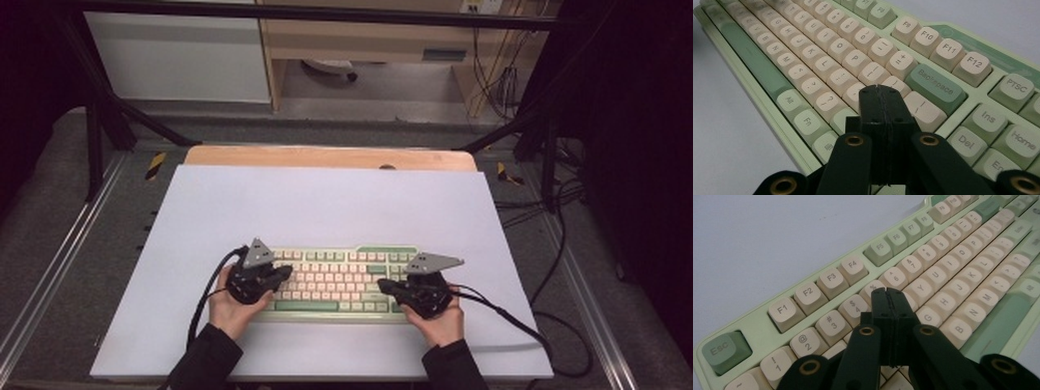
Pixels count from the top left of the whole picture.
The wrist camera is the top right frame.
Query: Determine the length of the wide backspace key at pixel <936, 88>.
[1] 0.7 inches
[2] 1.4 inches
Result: 2
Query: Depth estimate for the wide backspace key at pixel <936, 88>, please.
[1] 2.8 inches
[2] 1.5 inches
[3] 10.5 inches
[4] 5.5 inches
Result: 4
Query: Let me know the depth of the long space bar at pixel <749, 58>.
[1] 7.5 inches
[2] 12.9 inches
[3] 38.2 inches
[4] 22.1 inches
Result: 1
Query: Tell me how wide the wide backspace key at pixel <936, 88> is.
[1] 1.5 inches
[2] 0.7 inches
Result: 2
